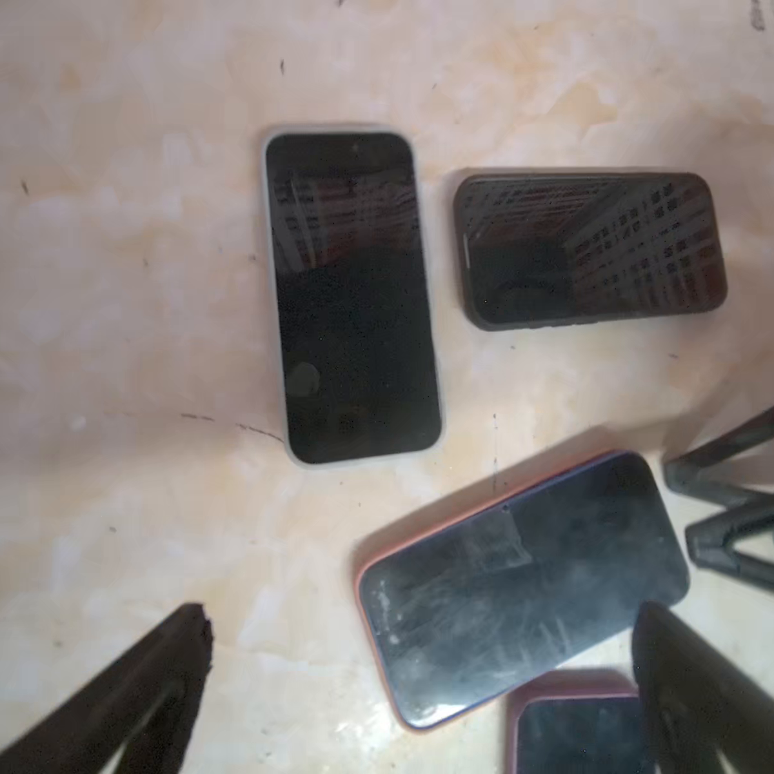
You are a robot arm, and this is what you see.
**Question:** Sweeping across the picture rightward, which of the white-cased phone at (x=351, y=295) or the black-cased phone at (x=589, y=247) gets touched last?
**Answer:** The black-cased phone.

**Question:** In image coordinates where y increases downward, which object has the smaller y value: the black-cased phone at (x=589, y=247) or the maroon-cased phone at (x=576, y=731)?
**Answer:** The black-cased phone.

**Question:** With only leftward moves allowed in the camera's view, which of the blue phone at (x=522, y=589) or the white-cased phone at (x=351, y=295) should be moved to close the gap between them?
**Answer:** The blue phone.

